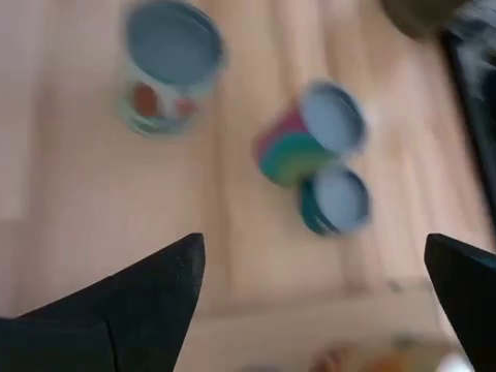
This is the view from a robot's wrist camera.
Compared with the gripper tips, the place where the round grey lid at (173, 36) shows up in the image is higher.
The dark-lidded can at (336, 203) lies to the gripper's right.
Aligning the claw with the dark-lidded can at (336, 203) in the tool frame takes 3.3 cm right and 6.6 cm down.
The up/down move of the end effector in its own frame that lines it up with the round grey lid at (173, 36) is 7.2 cm up.
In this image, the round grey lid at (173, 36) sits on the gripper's left.
